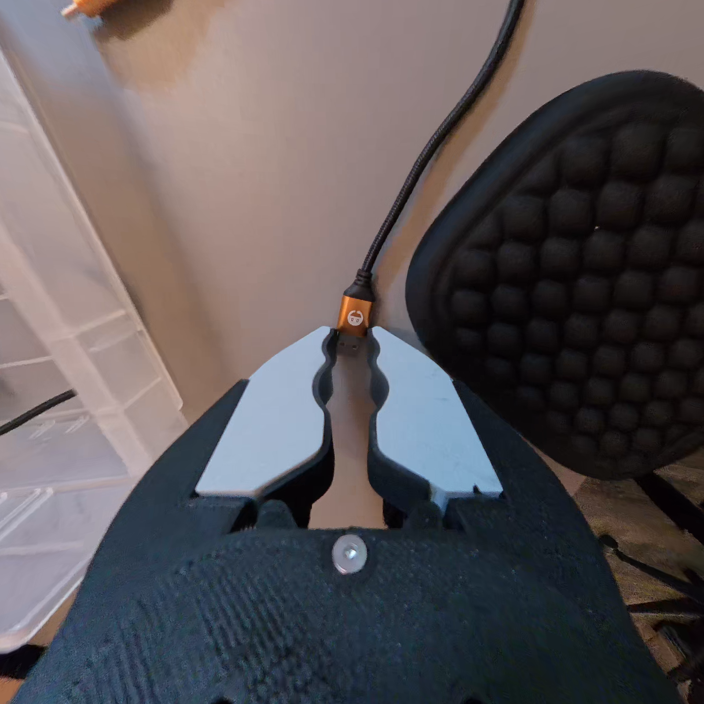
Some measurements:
Question: How far away from the viewer does the spot at pixel <250, 194> sit (millimetres)? Just the number.
Answer: 126

Question: Is the spot at pixel <639, 539> further away from the camera than the spot at pixel <690, 187>?
Answer: Yes

Question: Give me the range from the camera to the spot at pixel <289, 129>. I need it in millimetres. Just the number.
Answer: 115

